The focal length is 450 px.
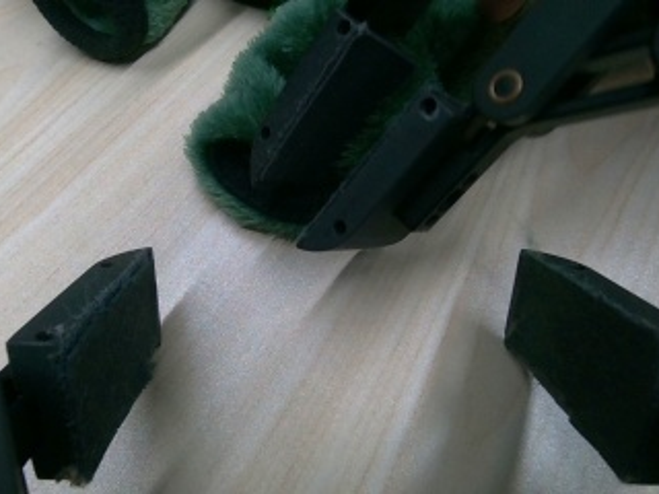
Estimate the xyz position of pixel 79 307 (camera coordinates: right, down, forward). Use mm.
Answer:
(-35, 9, 60)

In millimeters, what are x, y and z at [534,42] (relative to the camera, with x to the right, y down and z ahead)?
(31, -31, 70)

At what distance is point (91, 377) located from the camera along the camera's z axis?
2.31 inches

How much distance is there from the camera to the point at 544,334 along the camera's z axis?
0.08m

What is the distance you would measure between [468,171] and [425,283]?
38mm

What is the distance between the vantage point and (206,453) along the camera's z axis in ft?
0.30

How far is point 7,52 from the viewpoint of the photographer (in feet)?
0.46

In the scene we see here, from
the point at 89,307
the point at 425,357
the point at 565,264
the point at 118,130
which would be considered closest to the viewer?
the point at 89,307

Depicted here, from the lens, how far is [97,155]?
124 millimetres

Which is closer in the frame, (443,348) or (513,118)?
(513,118)

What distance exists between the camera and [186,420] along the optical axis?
0.09 meters

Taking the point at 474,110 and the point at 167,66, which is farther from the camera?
the point at 167,66

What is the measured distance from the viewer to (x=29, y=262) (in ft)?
0.35

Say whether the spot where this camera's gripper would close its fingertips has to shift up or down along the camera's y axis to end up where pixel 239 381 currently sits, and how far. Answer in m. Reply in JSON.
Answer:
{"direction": "down", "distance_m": 0.023}

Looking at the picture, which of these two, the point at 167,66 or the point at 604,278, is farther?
the point at 167,66

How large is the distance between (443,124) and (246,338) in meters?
0.06

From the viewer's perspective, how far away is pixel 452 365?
103 mm

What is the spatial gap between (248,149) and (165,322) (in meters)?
0.05

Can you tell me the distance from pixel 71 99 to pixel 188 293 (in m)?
0.08

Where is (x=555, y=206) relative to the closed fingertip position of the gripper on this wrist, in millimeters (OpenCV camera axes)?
(60, -18, 11)

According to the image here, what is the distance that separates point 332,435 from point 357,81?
7.4 cm

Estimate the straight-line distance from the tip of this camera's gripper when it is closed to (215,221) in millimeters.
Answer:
34

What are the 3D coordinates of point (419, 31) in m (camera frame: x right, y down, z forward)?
(0.020, -0.049, 0.103)

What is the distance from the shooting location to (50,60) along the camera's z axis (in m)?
0.14

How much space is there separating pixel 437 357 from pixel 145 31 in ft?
0.42

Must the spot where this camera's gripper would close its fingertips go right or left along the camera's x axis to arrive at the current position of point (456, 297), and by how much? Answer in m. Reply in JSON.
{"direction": "right", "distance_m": 0.030}

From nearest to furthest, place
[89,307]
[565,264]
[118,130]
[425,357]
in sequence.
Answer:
[89,307], [565,264], [425,357], [118,130]
